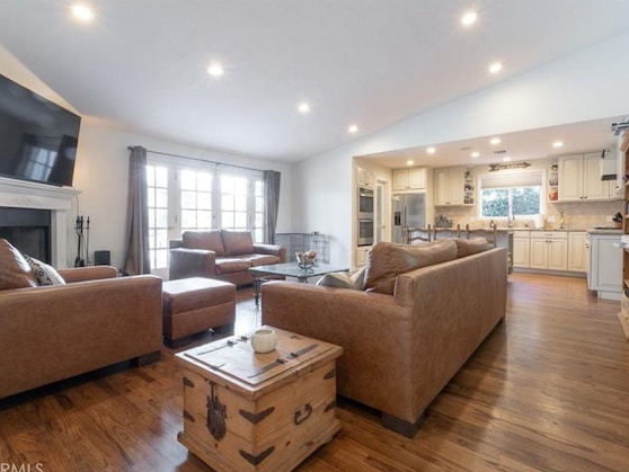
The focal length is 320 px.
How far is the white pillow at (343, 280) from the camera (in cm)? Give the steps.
Edge pixels: (316, 282), (364, 286)
True size ≈ 27.3 cm
Apparent size = √((364 - 316)² + (286 - 282)²) = 48 px
Depth = focal length · true size / apparent size = 320 · 27.3 / 48 = 182.0 cm
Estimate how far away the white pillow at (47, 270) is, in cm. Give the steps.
Edge pixels: (23, 255), (65, 283)
True size ≈ 31.0 cm
Apparent size = √((65 - 23)² + (283 - 255)²) = 50 px
Depth = focal length · true size / apparent size = 320 · 31.0 / 50 = 198.4 cm
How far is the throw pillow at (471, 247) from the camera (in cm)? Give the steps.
Edge pixels: (457, 252), (493, 245)
True size ≈ 28.9 cm
Apparent size = √((493 - 457)² + (252 - 245)²) = 37 px
Depth = focal length · true size / apparent size = 320 · 28.9 / 37 = 249.9 cm
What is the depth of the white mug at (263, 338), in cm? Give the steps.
Edge pixels: (250, 340), (277, 340)
True size ≈ 11.3 cm
Apparent size = 277 - 250 = 27 px
Depth = focal length · true size / apparent size = 320 · 11.3 / 27 = 133.9 cm
